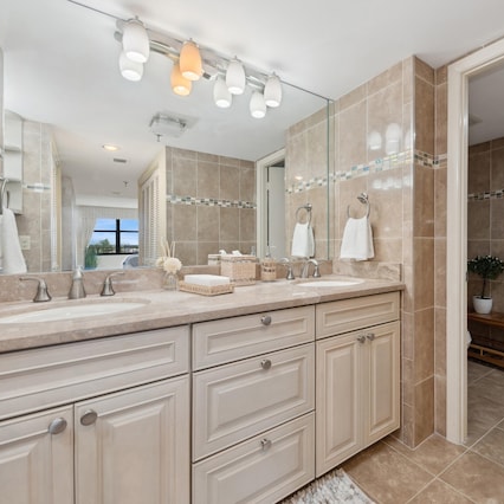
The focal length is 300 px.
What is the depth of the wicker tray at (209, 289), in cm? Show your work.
Edges: (178, 288), (234, 290)
Physical size ~ 24.1 cm
Apparent size = sqrt((234 - 178)**2 + (290 - 288)**2) = 56 px
Distance = focal length * physical size / apparent size = 300 * 24.1 / 56 = 129.1 cm
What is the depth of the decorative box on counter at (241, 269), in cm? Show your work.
Edges: (220, 269), (257, 269)
Physical size ~ 20.3 cm
Apparent size = 257 - 220 = 37 px
Distance = focal length * physical size / apparent size = 300 * 20.3 / 37 = 164.6 cm
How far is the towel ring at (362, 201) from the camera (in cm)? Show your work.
Edges: (364, 192), (364, 216)
Physical size ~ 14.3 cm
Apparent size = 216 - 192 = 24 px
Distance = focal length * physical size / apparent size = 300 * 14.3 / 24 = 178.8 cm
